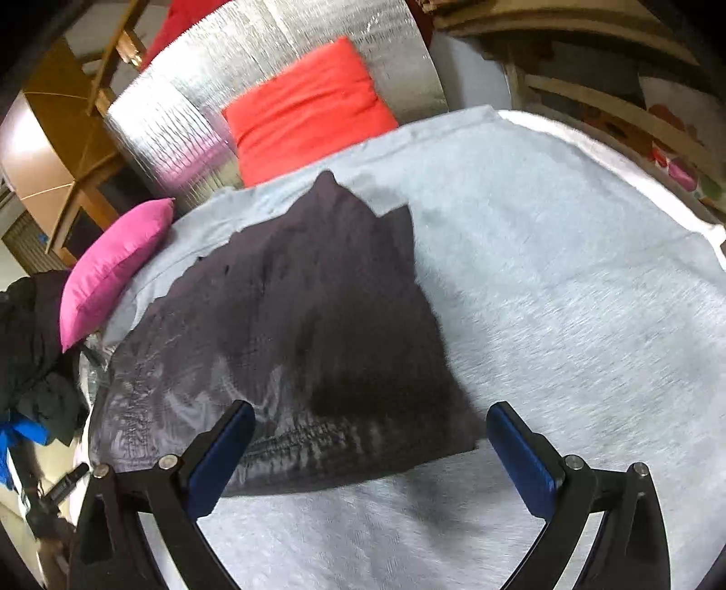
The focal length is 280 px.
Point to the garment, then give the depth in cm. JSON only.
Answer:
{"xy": [309, 327], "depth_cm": 16.5}

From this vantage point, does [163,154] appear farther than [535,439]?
Yes

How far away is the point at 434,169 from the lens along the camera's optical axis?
0.301 m

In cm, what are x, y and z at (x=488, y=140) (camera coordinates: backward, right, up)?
(-30.4, 16.8, 24.4)

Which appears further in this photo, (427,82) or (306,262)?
(427,82)

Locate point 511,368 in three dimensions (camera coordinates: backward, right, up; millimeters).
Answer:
(-149, 87, -31)

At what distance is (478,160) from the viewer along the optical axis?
0.284m

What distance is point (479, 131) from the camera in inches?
12.85

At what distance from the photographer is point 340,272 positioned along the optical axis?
0.611ft

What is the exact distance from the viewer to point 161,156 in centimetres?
61.0

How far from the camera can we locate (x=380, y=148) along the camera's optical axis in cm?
40.2

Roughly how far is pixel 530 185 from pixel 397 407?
257 millimetres

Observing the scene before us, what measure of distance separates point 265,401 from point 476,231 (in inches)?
8.24

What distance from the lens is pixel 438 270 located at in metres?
0.204

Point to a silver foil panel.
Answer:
(240, 56)

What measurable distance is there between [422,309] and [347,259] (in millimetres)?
65

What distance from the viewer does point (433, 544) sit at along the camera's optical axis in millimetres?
100

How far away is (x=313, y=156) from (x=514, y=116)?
40.9cm

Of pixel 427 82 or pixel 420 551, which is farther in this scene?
pixel 427 82
